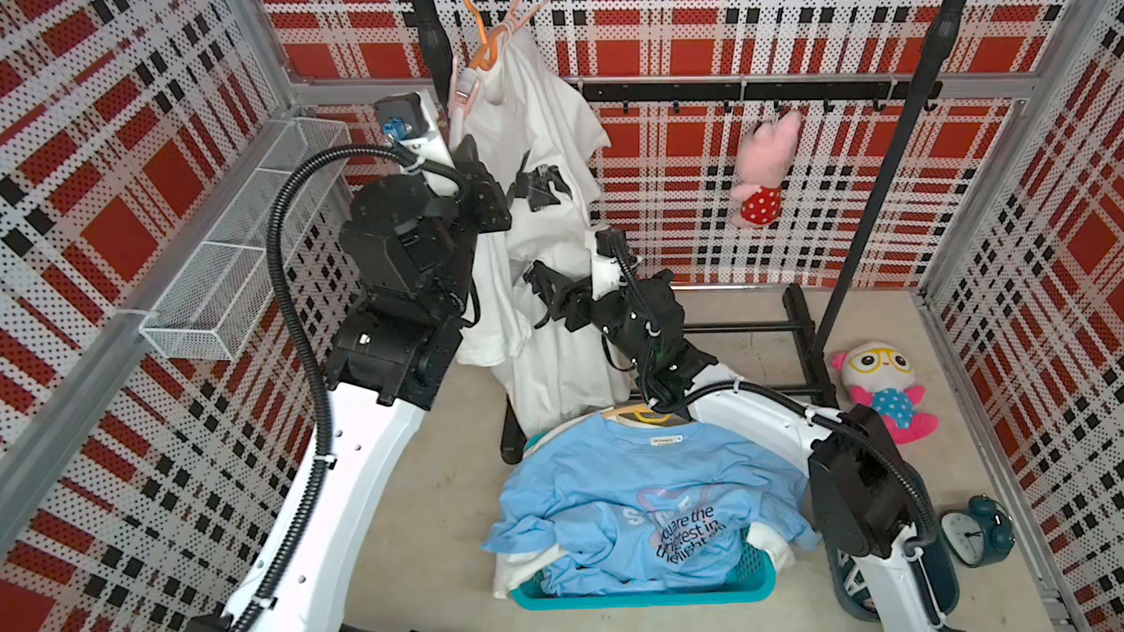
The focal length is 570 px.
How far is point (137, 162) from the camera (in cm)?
65.2
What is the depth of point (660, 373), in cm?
70.3
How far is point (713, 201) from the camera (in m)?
1.126
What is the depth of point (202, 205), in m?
0.748
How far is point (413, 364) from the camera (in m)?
0.434
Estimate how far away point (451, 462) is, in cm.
98.7
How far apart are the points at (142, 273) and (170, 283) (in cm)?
3.5
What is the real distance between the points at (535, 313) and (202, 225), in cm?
43.0
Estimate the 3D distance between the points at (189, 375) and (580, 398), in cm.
52.5
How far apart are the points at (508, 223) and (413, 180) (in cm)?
13.5
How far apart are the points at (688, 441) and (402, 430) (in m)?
0.513
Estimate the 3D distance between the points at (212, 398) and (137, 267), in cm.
19.4
